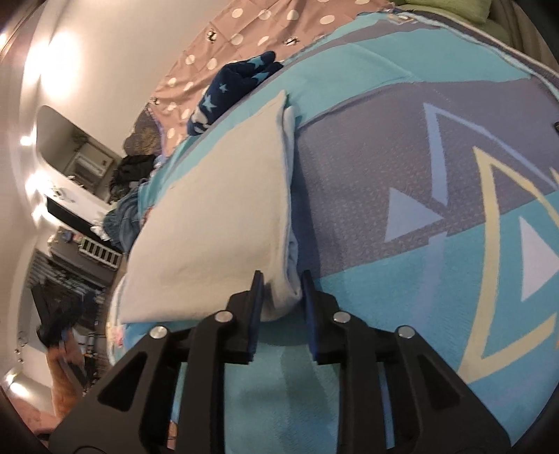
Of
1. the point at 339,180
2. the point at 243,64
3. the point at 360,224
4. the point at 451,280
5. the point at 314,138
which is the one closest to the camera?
the point at 451,280

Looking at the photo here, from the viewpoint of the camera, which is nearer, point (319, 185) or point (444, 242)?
point (444, 242)

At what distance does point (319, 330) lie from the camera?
0.07 m

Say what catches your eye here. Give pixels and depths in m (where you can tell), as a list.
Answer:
- bed [402,196]: 0.114 m
- navy star-print garment [238,84]: 0.418 m
- folded white cloth [217,217]

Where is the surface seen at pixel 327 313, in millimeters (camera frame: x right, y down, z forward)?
(20, 38, 82)

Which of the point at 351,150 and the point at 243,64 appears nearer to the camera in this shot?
the point at 351,150

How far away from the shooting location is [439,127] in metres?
0.12

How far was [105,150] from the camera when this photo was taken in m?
2.81

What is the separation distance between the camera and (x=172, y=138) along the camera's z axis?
3.714 ft

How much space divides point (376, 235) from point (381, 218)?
0.038 ft

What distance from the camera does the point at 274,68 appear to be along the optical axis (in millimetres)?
466

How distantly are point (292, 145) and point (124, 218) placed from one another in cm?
112.8

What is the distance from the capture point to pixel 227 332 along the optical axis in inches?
2.82

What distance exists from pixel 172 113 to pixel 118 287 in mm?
1075

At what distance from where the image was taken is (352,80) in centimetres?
20.9

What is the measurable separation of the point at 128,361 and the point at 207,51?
4.418 ft

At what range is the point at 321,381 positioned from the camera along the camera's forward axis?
0.09 m

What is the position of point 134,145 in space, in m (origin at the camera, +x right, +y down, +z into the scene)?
(-1.131, -0.596, 1.317)
